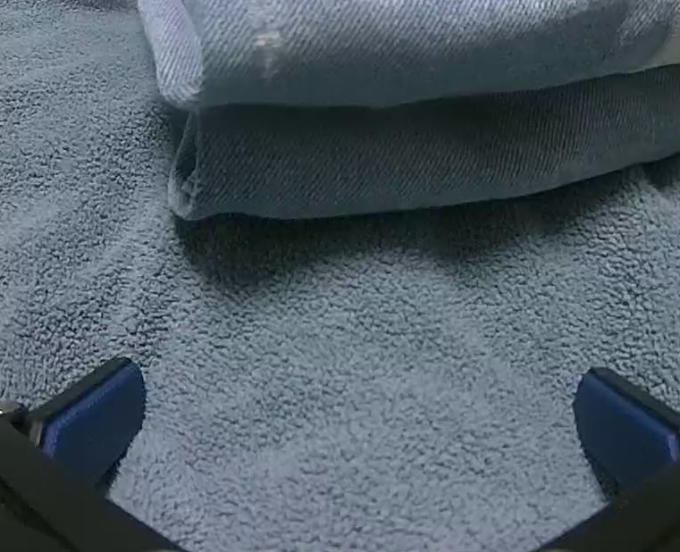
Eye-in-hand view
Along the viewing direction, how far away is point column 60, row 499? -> About 74 mm from the camera.
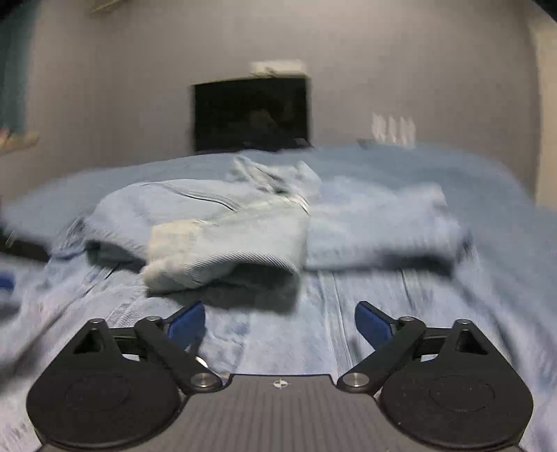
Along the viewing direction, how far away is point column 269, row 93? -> About 1578 mm from the camera.
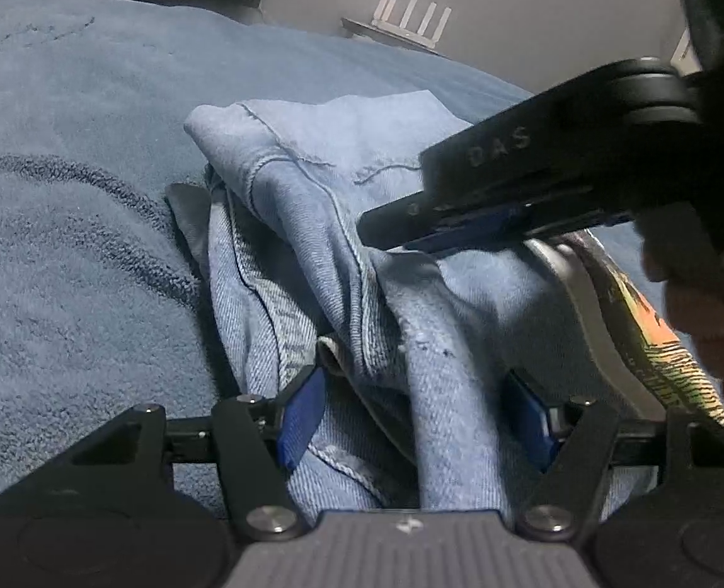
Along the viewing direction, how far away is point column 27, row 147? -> About 220 mm from the camera.
